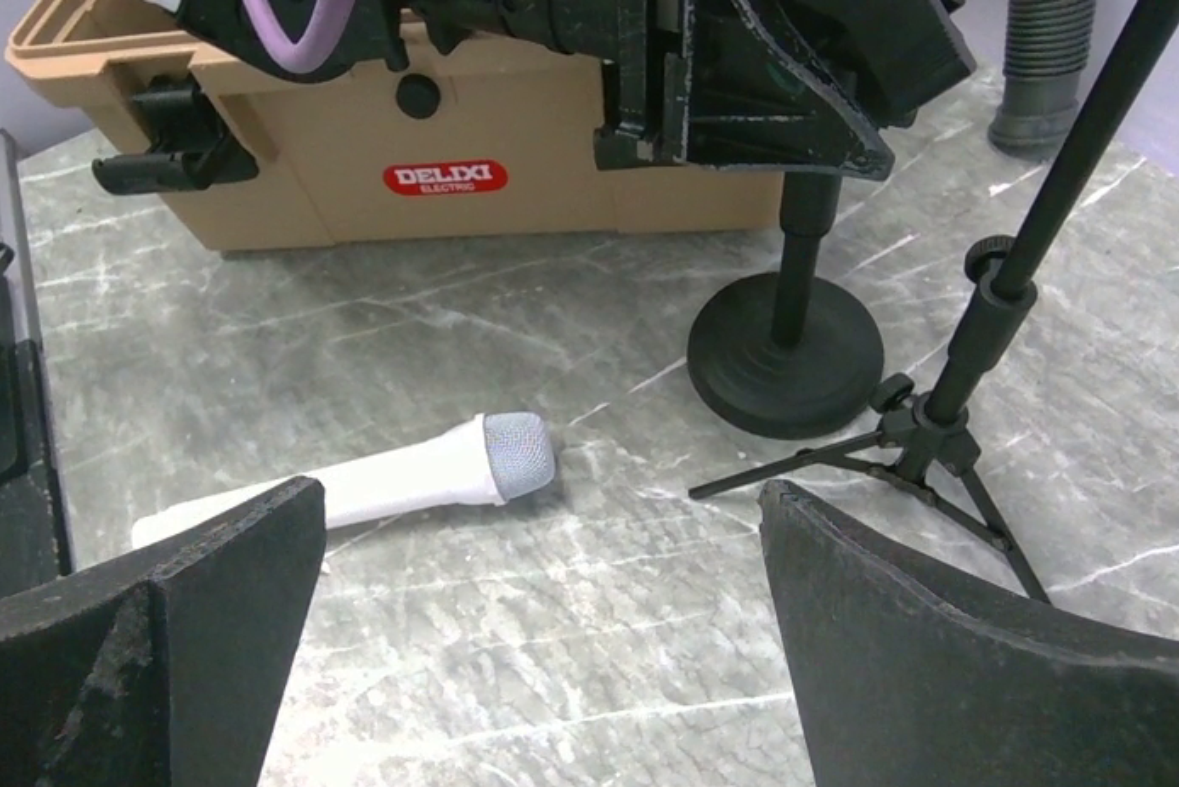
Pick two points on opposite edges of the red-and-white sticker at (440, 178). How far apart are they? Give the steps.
Actual span ≈ 7.8 cm
Edge pixels: (384, 182), (506, 174)
Apparent span = √((506 − 384)² + (182 − 174)²) = 122 px
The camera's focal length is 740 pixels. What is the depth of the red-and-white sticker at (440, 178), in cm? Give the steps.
Distance = focal length × actual span ÷ apparent span = 740 × 7.8 ÷ 122 = 47.3 cm
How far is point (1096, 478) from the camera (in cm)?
37.1
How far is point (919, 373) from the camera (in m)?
0.417
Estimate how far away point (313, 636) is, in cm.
38.5
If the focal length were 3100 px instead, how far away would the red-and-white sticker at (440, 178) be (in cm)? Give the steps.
Distance = focal length × actual span ÷ apparent span = 3100 × 7.8 ÷ 122 = 198.2 cm
